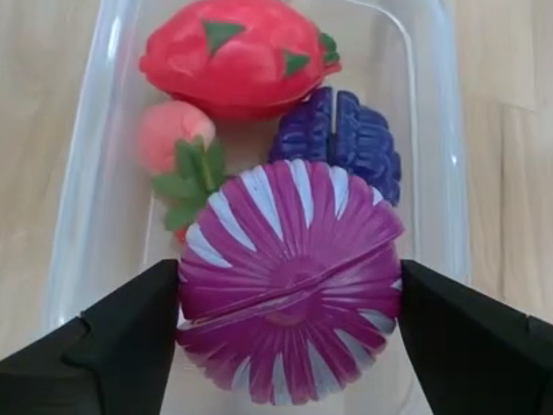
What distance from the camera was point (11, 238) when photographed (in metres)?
0.162

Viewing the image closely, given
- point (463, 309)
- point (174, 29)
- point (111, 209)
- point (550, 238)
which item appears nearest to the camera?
point (463, 309)

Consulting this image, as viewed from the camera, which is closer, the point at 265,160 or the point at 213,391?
the point at 213,391

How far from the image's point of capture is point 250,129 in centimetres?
18.8

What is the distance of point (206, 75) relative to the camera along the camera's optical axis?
15.8 cm

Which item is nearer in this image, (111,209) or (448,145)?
(111,209)

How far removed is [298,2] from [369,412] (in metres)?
0.192

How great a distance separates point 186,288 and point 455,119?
180 mm

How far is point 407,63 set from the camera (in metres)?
0.227

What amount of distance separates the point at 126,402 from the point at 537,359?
62 millimetres

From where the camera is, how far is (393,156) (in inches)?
6.44

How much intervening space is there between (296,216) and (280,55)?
84mm

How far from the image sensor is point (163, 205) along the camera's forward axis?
0.176 metres

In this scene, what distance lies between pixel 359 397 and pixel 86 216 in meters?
0.131

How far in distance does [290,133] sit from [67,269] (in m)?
0.098

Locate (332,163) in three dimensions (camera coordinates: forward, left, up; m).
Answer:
(0.152, -0.019, 0.015)

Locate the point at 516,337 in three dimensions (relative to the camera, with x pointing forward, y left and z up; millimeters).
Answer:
(69, -36, -20)

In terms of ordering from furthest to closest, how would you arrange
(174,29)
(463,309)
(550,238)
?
(550,238), (174,29), (463,309)

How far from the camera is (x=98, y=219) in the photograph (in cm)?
17.1

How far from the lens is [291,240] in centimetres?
9.5

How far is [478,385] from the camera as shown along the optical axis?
7.7 cm

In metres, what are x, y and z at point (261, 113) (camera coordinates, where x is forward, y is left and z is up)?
(0.169, 0.006, 0.036)

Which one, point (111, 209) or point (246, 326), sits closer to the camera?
point (246, 326)
